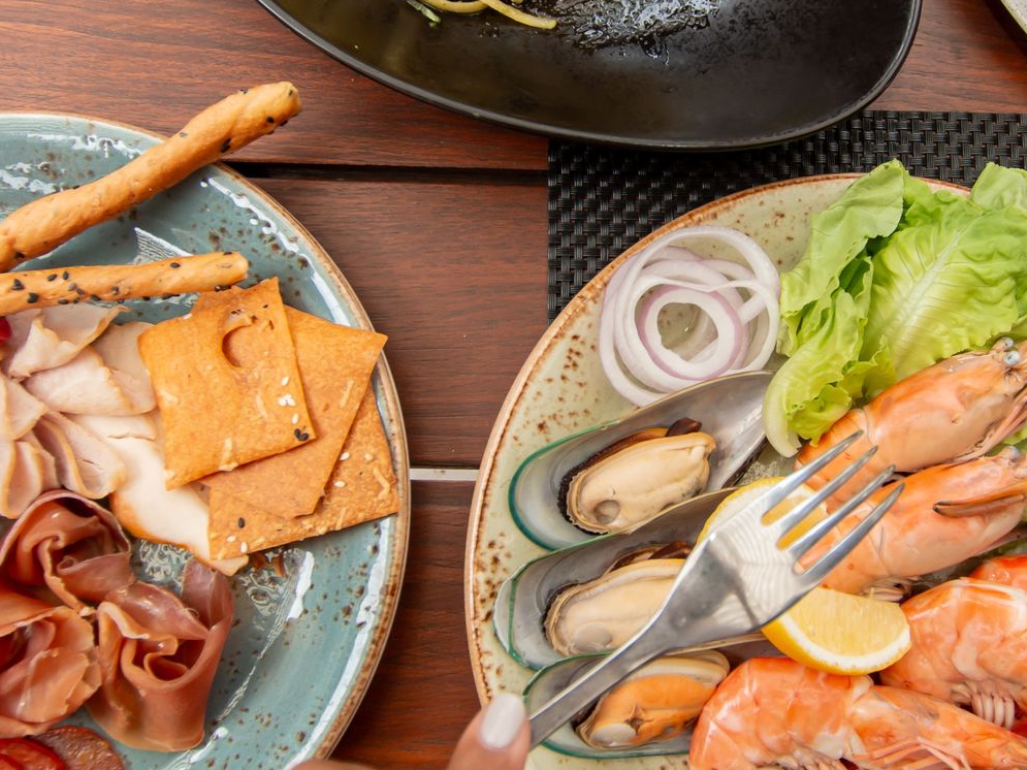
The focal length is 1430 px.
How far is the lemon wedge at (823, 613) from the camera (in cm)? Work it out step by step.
Opposite edges: (721, 502), (881, 670)
Actual size ≈ 7.8 cm
Apparent size = √((881 - 721)² + (670 - 502)²) = 232 px
Distance from the camera = focal length · actual size / apparent size = 1430 · 7.8 / 232 = 48.1 cm
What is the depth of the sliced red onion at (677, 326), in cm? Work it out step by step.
Opposite edges: (600, 315), (779, 315)
Actual size ≈ 6.4 cm
Apparent size = 779 - 600 = 179 px
Distance from the camera = focal length · actual size / apparent size = 1430 · 6.4 / 179 = 51.1 cm
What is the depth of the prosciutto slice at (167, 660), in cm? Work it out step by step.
Opposite edges: (187, 562), (187, 749)
Actual size ≈ 6.3 cm
Apparent size = 749 - 562 = 187 px
Distance from the camera = focal length · actual size / apparent size = 1430 · 6.3 / 187 = 48.2 cm
